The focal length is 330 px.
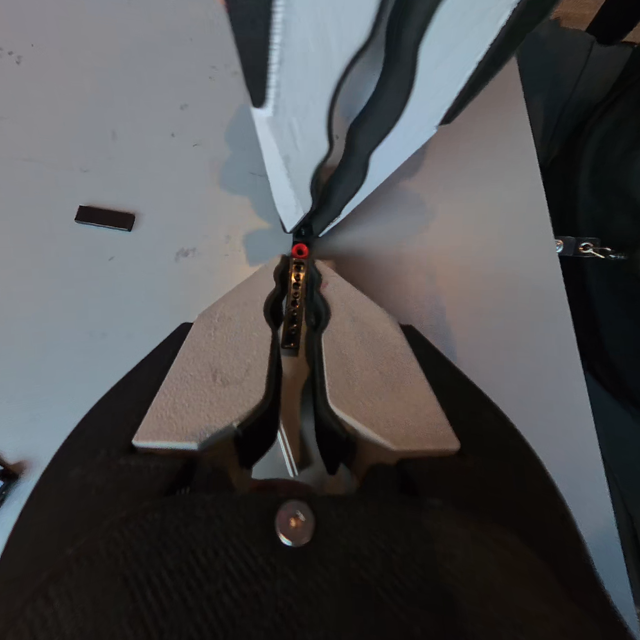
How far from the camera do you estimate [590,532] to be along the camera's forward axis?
6.15 inches

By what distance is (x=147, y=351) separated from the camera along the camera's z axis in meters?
0.137

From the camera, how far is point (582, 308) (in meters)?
0.257

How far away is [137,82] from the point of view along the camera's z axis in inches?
6.00

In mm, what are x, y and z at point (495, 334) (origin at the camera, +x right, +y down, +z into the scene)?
(81, 5, 163)

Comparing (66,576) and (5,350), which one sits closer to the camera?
(66,576)

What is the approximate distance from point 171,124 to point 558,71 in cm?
35.2

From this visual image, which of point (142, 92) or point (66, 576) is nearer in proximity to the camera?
point (66, 576)

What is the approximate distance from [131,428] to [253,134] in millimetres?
149

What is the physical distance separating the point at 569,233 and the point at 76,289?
319 mm

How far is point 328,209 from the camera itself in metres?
0.131

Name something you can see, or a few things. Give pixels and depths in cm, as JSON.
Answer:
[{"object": "gray table", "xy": [76, 91], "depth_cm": 14.7}]

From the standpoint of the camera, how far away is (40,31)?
0.484ft

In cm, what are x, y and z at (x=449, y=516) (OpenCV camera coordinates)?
(1.9, 3.0, 5.5)

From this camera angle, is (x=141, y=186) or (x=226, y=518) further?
(x=141, y=186)

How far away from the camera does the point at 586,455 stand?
0.161 meters

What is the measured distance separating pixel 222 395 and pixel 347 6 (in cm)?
9.2

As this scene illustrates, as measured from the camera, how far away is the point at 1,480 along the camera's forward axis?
118 mm
